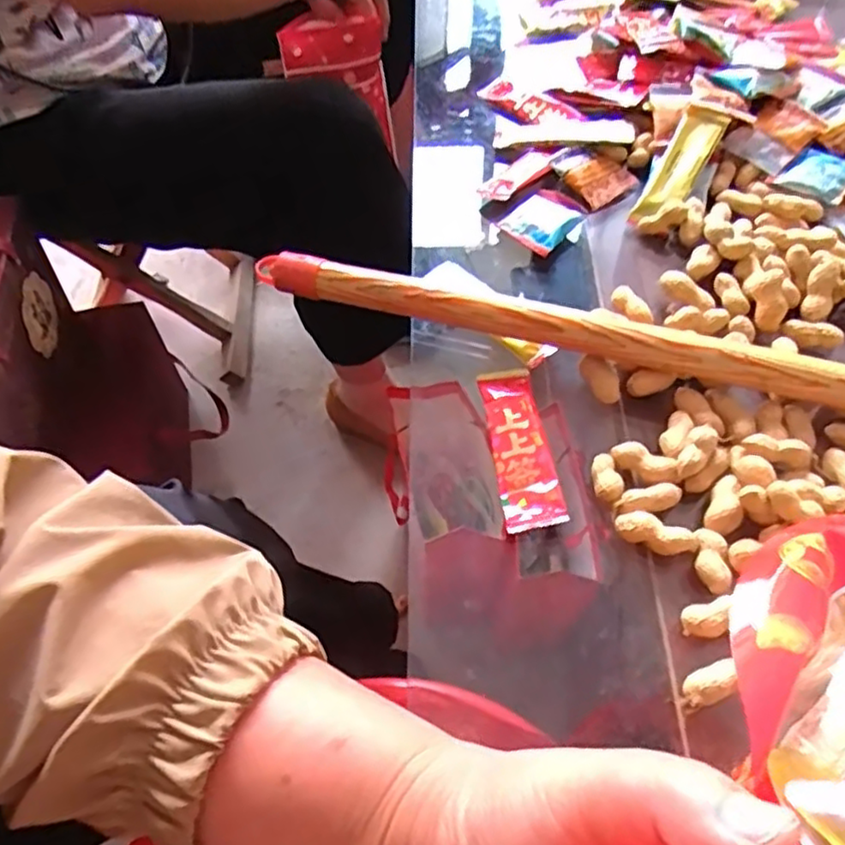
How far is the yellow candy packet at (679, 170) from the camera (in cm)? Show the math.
Opposite edges: (700, 104), (636, 224)
Real span ≈ 10.1 cm
Span in pixels = √((700 − 636)² + (224 − 104)²) = 136 px
Focal length ≈ 680 px
Depth = focal length × real span ÷ span in pixels = 680 × 10.1 ÷ 136 = 50.5 cm
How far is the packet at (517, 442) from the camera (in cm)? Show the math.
Opposite edges: (507, 372), (538, 529)
Real span ≈ 9.4 cm
Span in pixels = √((538 − 507)² + (529 − 372)²) = 160 px
Depth = focal length × real span ÷ span in pixels = 680 × 9.4 ÷ 160 = 40.0 cm
